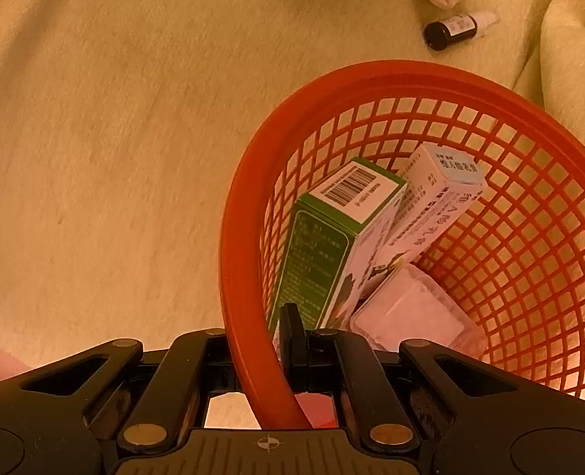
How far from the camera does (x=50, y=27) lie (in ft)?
0.57

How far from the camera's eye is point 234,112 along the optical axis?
0.691 ft

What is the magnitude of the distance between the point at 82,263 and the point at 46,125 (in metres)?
0.08

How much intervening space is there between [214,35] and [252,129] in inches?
2.23

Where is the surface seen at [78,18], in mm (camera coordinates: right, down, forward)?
(-116, -116, 177)

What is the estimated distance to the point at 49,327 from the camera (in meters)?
0.20

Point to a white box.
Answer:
(431,201)

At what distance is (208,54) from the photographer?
0.20 meters

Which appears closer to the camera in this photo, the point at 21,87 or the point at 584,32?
the point at 21,87

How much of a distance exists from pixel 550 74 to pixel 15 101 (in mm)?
354

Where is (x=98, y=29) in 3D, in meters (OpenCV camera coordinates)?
(-0.104, -0.110, 0.181)

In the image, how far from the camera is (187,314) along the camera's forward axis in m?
0.22

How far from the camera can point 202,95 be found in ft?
0.67

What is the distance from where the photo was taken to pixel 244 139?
0.704ft

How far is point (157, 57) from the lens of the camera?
194 millimetres

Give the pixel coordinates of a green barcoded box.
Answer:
(330,240)

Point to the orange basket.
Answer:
(549,217)

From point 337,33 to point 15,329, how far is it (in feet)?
0.85
